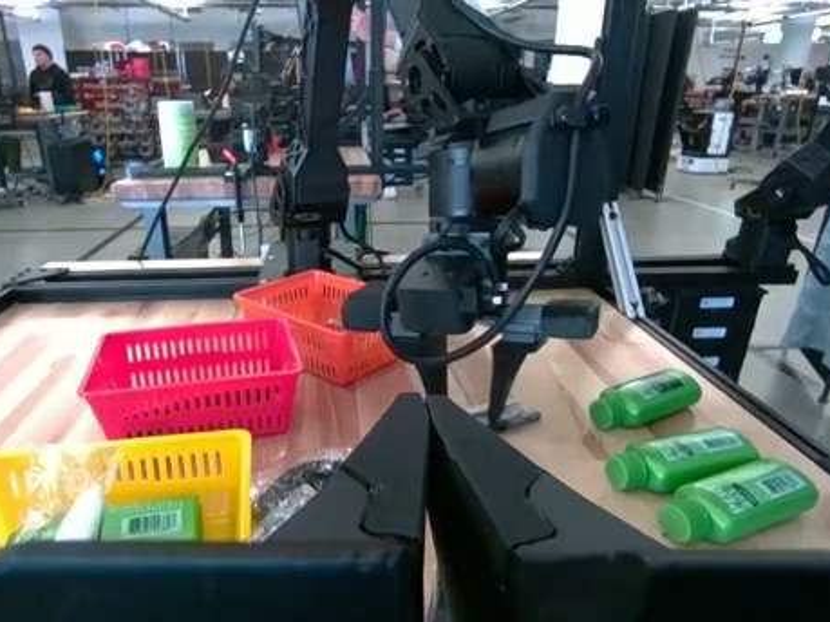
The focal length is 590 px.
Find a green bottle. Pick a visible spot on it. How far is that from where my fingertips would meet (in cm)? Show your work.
Where the fingertips would meet: at (423, 433), depth ≈ 11.0 cm
Green bottle: at (736, 503), depth ≈ 35.7 cm
Forward = object depth - fingertip depth = 35.7 - 11.0 = 24.7 cm
Right of the fingertips ≈ 21.6 cm
Down from the fingertips ≈ 8.7 cm
Straight-line distance = √(forward² + right² + down²) = √(24.7² + 21.6² + 8.7²) = 33.9 cm
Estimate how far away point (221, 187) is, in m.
2.10
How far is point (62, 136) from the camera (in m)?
4.32
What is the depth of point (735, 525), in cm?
35.0
